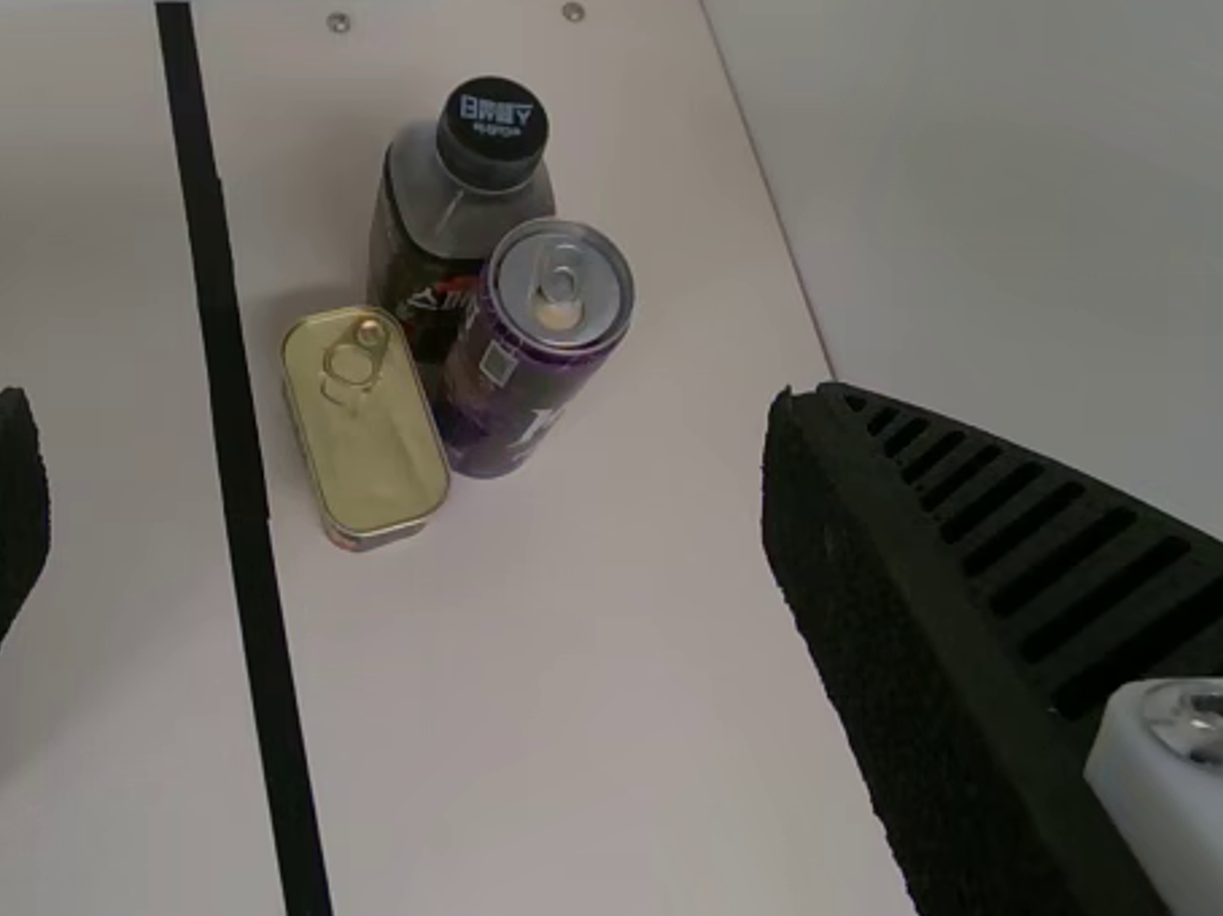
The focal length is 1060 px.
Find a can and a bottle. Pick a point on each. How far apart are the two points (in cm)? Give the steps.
Can: at (553, 297), depth ≈ 37.9 cm
Bottle: at (464, 176), depth ≈ 39.2 cm
Difference in the image plane ≈ 5.6 cm
Depth difference = 39.2 - 37.9 = 1.3 cm
Distance = √(difference in the image plane² + depth difference²) = √(5.6² + 1.3²) = 5.7 cm
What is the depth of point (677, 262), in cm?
57.7
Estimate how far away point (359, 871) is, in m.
0.43
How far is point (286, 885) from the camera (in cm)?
42.2
